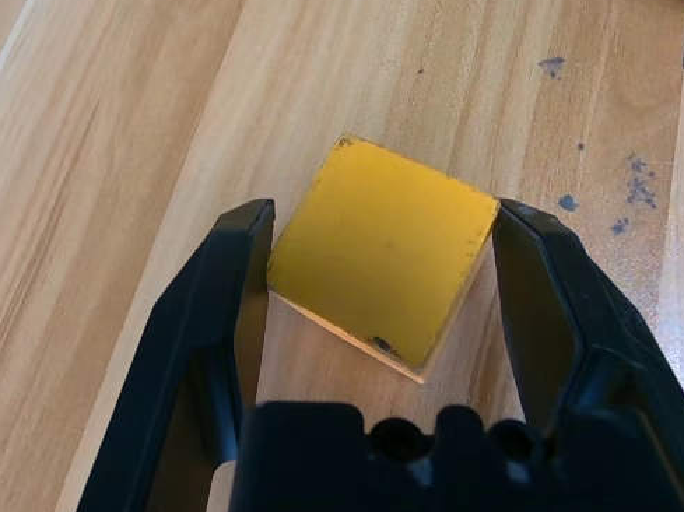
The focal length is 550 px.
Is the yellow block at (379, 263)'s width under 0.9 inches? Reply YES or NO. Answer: NO
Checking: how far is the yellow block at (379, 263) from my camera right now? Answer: 12 centimetres
